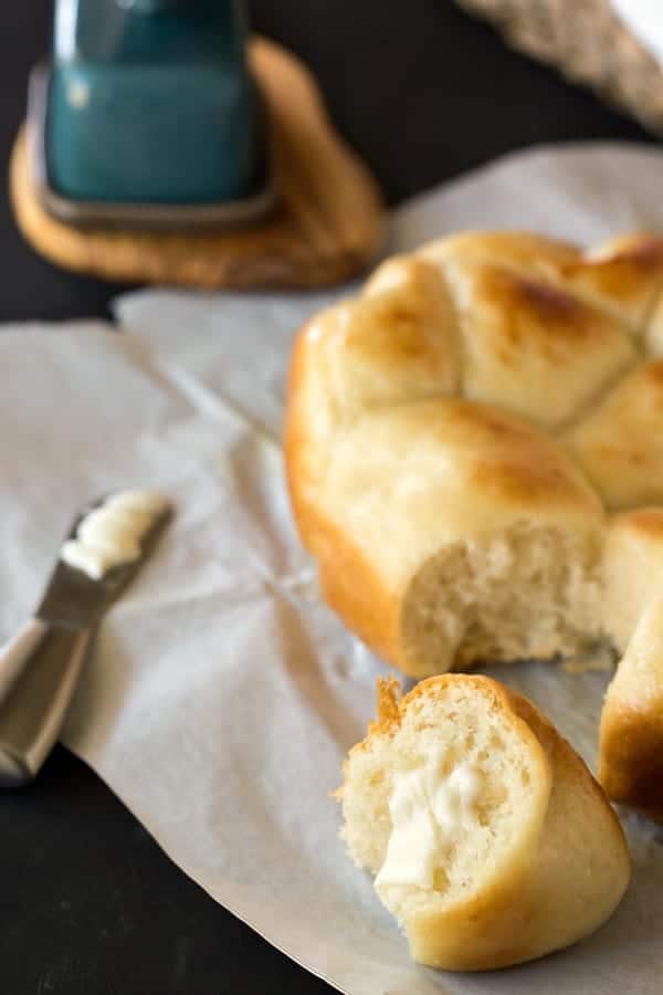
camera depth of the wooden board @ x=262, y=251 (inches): 34
